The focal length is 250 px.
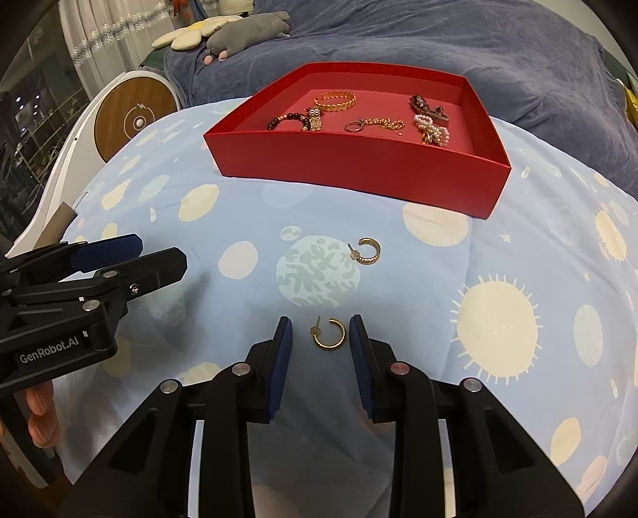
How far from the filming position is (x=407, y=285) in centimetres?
13.6

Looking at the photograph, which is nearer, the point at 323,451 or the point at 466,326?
the point at 323,451

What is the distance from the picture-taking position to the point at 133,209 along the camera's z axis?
225 millimetres

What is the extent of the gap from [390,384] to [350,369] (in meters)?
0.04

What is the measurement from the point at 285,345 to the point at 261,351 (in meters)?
0.02

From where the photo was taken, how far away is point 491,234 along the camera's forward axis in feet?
0.48

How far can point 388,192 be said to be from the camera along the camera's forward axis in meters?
0.17

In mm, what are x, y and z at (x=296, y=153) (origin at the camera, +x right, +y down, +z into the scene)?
(-17, -78, 169)

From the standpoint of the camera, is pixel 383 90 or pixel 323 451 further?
pixel 383 90

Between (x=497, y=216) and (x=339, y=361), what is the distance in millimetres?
158

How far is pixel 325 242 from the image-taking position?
0.525ft

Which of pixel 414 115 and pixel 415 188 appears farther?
pixel 414 115

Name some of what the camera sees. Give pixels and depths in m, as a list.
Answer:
- pale blue cloth (518, 247): 0.135 m

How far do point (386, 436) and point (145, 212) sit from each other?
289mm

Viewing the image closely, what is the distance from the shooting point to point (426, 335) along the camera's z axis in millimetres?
119

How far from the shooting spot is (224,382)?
7.0 centimetres

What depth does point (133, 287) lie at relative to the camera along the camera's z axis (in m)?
0.08

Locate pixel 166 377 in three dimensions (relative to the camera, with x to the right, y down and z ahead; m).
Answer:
(-0.096, 0.075, 0.120)
